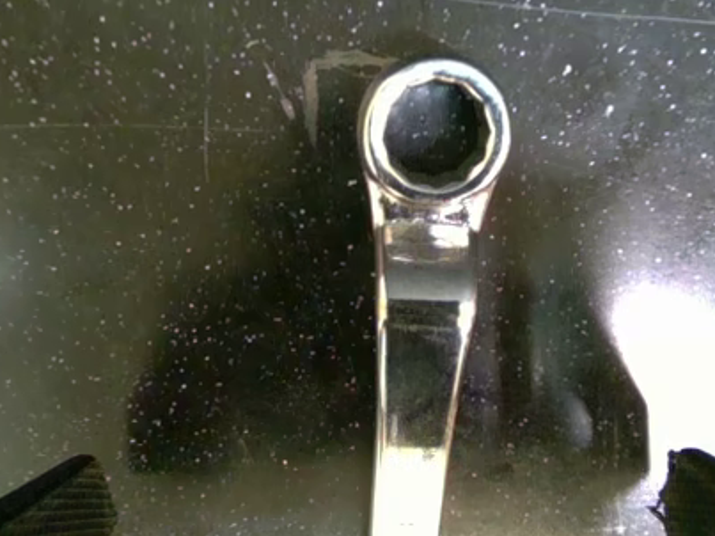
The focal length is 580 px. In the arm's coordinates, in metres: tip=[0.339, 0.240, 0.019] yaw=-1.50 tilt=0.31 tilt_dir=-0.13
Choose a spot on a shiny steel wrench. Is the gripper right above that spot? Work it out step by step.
Shiny steel wrench: pixel (417, 366)
Going straight down, the gripper lands at: (374, 489)
Offset right in the image ≈ 0.007 m
Offset up in the image ≈ 0.024 m
Image right, in the arm's axes = (cos(yaw), sin(yaw)) = (cos(-1.50), sin(-1.50)) = (0.071, -0.997)
Image up, in the arm's axes = (-sin(yaw), cos(yaw)) = (0.997, 0.071)
Move = offset right × image right + offset up × image up = 0.007 × (0.071, -0.997) + 0.024 × (0.997, 0.071) = (0.024, -0.005) m
Goal = tip + move = (0.339, 0.240) + (0.024, -0.005) = (0.363, 0.235) m
Length of the move = √(0.024² + (-0.005)²) = 0.025 m
Lined up (within 0.02 m)? 0.025 ≥ 0.02, so no
